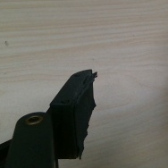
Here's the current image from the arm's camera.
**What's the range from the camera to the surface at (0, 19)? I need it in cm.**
18.6 centimetres.

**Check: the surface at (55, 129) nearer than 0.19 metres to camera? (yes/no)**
Yes.

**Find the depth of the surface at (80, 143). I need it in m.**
0.082 metres.

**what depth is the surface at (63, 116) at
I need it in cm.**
7.6 centimetres.

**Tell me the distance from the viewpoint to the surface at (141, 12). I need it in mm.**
193 millimetres.

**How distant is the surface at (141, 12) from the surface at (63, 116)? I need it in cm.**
16.1 centimetres.

